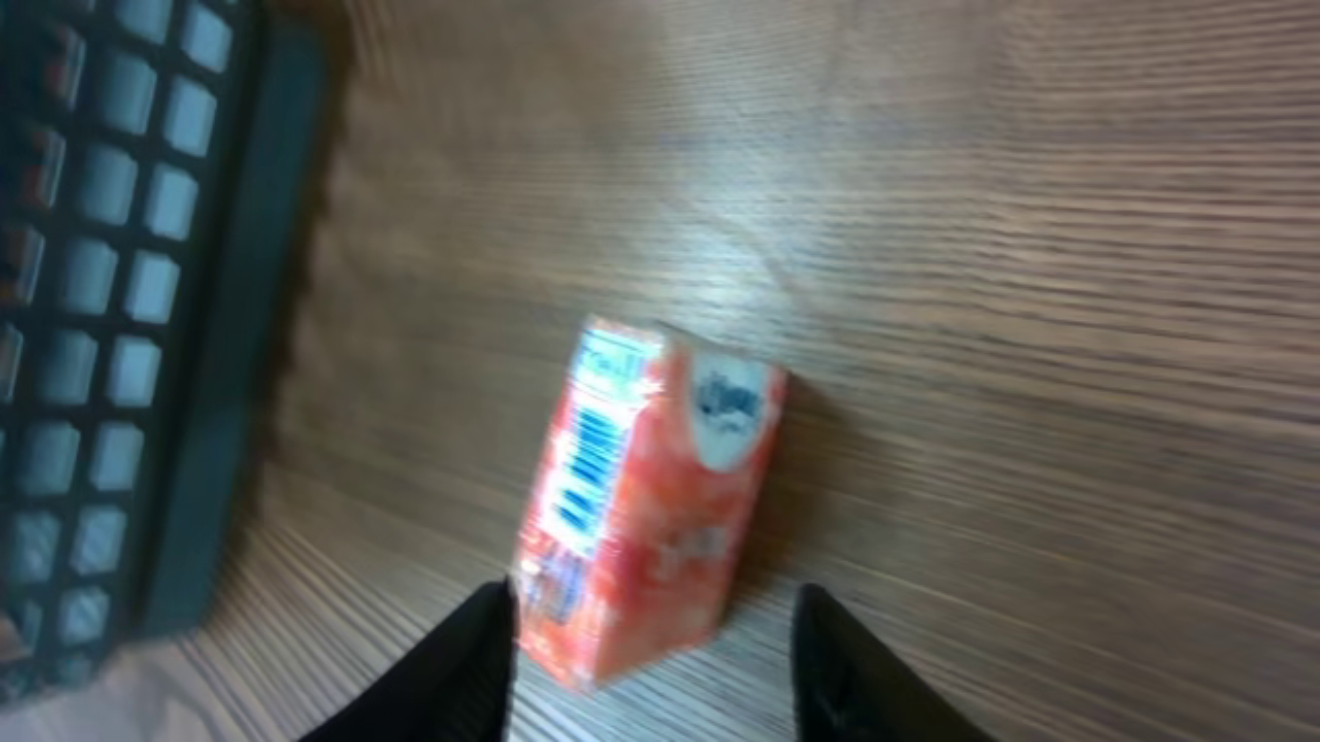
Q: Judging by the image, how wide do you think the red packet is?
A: The red packet: about 51 mm.
